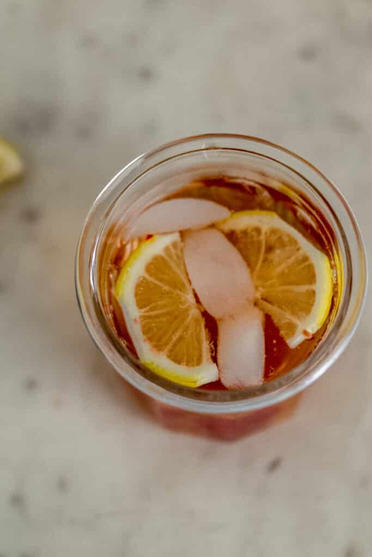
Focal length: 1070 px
How far away from the viewer does the glass rim sit? (Unit: cm) Return JSON. -> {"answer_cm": 30.2}
Estimate the distance that separates the amber liquid seen at (x=236, y=202) and the glass rim seen at (x=202, y=394). (Unit: cm) Return JSON. -> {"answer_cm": 6.7}
Estimate the camera's range to the elongated ice cube seen at (x=177, y=216). (Unit: cm) Return JSON. -> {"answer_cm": 32.9}
Checking: how far is the clear glass tumbler from my camera right now? (Unit: cm) Return JSON. -> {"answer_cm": 34.0}
What's the distance to the amber liquid from the camera position? (Unit: cm) Return JSON. -> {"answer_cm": 33.5}
Camera-to-spot at (x=57, y=117) range? (Unit: cm) Return JSON. -> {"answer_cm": 36.3}
